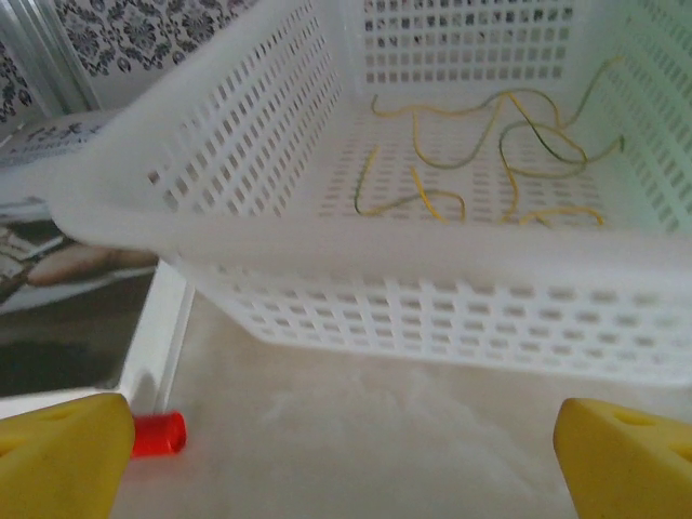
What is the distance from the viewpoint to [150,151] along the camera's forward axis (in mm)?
164

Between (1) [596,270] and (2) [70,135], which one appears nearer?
(1) [596,270]

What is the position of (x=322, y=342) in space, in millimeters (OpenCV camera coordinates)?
(-7, 34, 185)

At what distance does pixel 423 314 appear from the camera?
13.9 cm

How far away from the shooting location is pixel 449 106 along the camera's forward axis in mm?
352

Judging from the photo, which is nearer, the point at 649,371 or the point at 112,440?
the point at 112,440

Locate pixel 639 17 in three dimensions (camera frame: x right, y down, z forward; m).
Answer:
(0.196, -0.159, 0.274)

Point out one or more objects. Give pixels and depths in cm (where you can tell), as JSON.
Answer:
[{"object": "yellow cable", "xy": [449, 167]}, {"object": "white basket", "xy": [324, 234], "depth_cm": 9.9}]

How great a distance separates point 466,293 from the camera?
0.405ft

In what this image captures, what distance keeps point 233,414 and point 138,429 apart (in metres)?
0.037

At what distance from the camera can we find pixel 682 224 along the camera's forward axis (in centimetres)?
19.3

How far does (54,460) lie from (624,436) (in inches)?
3.85

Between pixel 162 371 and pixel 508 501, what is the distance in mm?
148

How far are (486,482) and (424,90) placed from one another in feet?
1.053

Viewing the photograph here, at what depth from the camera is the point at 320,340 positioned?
18.4 centimetres

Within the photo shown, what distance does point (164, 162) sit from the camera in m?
0.171

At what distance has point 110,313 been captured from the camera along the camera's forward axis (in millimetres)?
180
